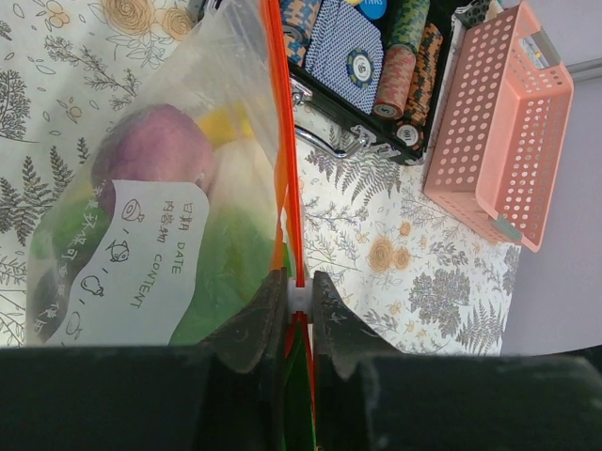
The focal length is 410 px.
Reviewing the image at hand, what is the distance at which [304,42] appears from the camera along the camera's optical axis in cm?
37.4

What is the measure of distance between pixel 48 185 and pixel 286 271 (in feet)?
0.755

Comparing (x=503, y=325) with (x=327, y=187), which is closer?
(x=327, y=187)

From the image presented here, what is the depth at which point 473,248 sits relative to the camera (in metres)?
0.640

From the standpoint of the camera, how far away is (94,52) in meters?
0.301

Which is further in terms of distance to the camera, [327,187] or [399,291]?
[399,291]

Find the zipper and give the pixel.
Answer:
(285, 141)

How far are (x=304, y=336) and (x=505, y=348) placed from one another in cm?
74.8

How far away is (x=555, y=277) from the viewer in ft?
2.337

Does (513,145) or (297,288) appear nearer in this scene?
(297,288)

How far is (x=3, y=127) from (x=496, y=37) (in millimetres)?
568

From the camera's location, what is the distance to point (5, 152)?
0.271 meters

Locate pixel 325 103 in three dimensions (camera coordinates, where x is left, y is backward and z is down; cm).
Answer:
(-2.5, -39.9, -12.0)

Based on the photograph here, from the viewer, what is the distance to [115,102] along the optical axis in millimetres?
311

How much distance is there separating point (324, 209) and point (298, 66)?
15.3 centimetres

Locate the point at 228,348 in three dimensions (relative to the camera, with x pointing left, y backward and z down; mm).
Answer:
(14, -78, 24)

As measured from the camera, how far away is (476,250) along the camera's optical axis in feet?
2.117

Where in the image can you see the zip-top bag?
(186,188)

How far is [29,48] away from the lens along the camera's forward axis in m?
0.277
